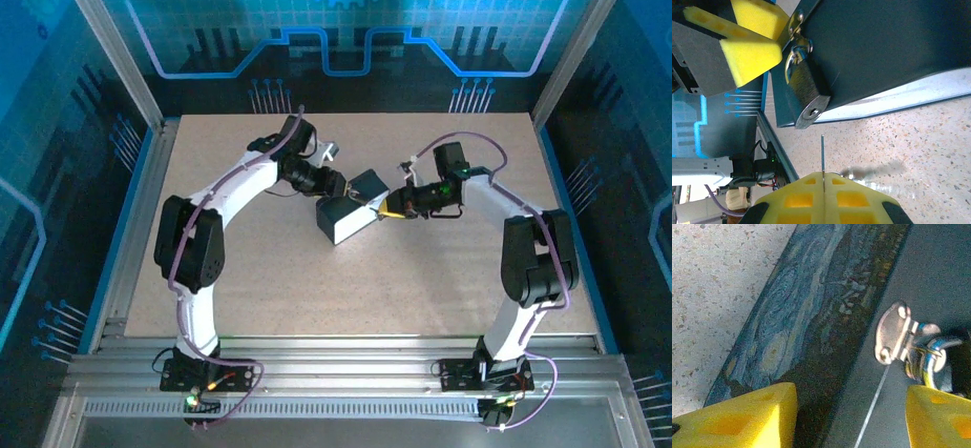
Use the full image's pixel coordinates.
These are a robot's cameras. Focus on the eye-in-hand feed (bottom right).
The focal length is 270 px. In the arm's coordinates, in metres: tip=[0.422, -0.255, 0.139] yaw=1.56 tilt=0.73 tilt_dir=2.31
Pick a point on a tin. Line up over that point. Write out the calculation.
Tin: at (832, 271)
Going straight down, the gripper lands at: (850, 399)
Error right in the picture ≈ 0.011 m, after correcting for the viewing angle (in raw pixels, the point is left of the landing spot)
Error up in the picture ≈ 0.046 m
Picture right, in the arm's axes = (cos(yaw), sin(yaw)) = (cos(1.56), sin(1.56)) = (0.011, 1.000)
Picture up, in the arm's axes = (-sin(yaw), cos(yaw)) = (-1.000, 0.011)
Move = error right × picture right + error up × picture up = 0.011 × (0.011, 1.000) + 0.046 × (-1.000, 0.011) = (-0.046, 0.012) m
Goal = tip + move = (0.422, -0.255) + (-0.046, 0.012) = (0.376, -0.243) m
Length of the move = √((-0.046)² + 0.012²) = 0.048 m
Lined up before moving (within 0.02 m)? 0.048 ≥ 0.02, so no
